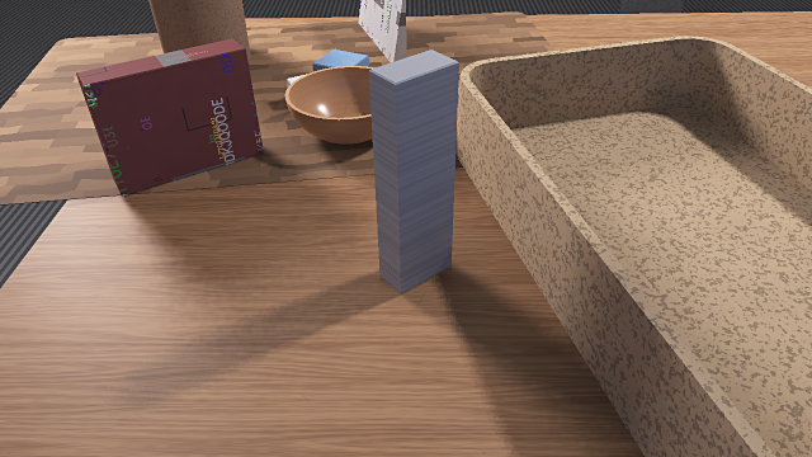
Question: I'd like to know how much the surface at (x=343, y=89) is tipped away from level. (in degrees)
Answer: 59 deg.

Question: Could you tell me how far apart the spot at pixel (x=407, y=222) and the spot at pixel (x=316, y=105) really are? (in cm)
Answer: 24.8 cm.

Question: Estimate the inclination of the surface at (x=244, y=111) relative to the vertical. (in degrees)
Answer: 0 deg.

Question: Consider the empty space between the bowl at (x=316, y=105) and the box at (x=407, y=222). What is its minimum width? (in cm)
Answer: 12.8 cm.

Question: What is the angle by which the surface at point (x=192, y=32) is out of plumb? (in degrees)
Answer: 1 deg.

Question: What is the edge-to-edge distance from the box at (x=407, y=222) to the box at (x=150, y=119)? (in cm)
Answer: 18.6 cm.

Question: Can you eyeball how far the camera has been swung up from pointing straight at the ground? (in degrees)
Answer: 52 deg.

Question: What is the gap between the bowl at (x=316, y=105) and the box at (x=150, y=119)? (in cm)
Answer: 2.7 cm.

